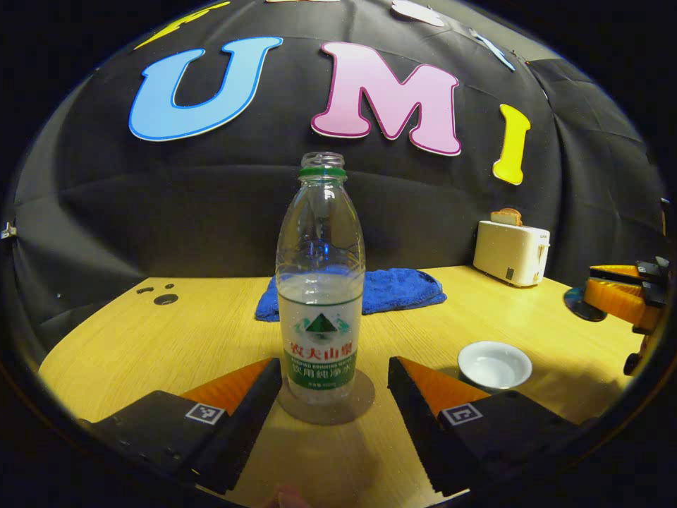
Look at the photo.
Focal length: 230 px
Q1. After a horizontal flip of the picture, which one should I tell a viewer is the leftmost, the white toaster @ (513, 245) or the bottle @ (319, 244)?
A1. the white toaster

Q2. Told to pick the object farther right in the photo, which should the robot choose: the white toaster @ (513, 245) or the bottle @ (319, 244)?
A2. the white toaster

